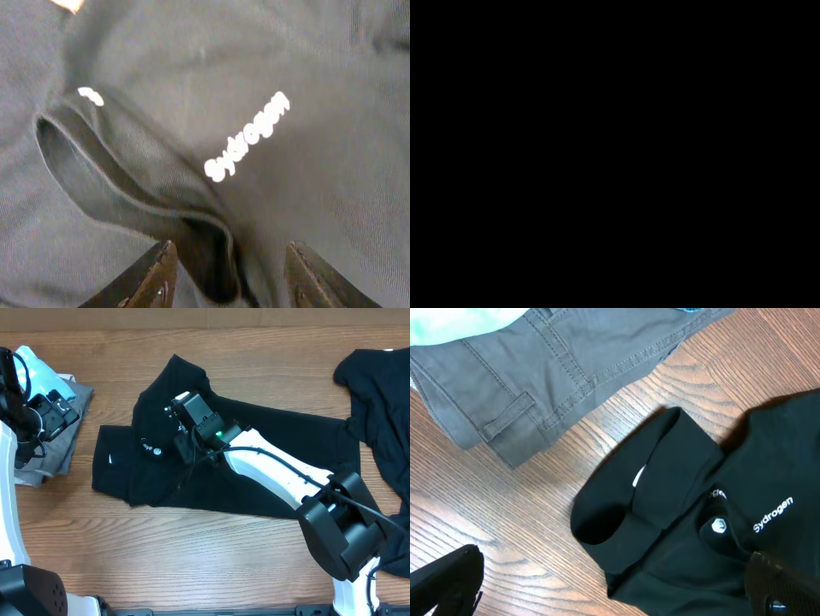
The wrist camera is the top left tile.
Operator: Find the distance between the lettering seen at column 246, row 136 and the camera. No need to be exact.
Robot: 16 cm
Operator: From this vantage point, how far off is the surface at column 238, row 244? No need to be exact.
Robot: 16 cm
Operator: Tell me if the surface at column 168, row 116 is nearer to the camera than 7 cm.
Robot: Nope
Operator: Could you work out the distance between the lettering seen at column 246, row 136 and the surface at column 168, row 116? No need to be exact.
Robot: 5 cm
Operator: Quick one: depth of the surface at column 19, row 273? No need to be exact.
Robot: 17 cm
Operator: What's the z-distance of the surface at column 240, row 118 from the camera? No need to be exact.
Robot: 17 cm
